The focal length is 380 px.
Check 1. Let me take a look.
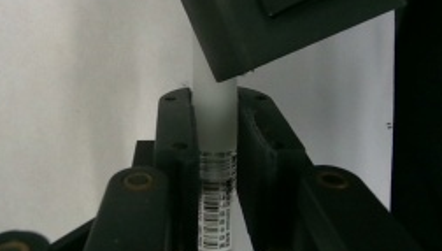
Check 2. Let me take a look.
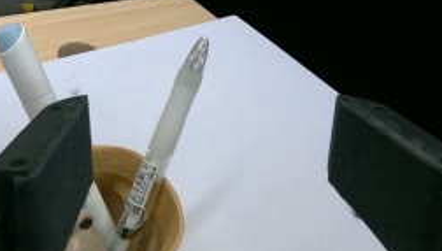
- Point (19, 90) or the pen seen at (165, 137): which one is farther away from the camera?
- The pen seen at (165, 137) is the more distant one.
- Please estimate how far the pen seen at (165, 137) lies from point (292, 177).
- Around 20.1 cm.
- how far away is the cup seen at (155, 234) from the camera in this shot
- Close to 17.8 cm.
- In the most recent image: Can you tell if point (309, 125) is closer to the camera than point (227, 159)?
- nope
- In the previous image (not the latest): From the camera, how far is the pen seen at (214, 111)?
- Roughly 8.7 cm.
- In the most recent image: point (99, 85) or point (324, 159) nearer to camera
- Point (99, 85), it seems.
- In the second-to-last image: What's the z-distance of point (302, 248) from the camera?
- 7.1 cm.
